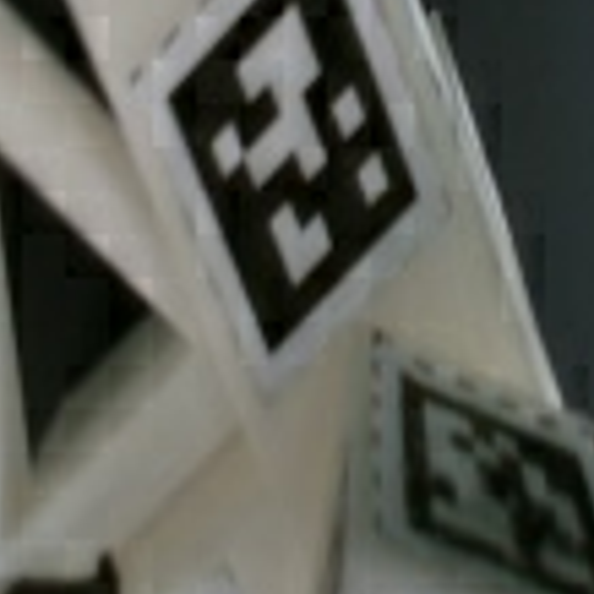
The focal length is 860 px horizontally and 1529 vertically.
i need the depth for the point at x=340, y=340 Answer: 96 millimetres
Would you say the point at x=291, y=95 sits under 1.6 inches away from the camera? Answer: no
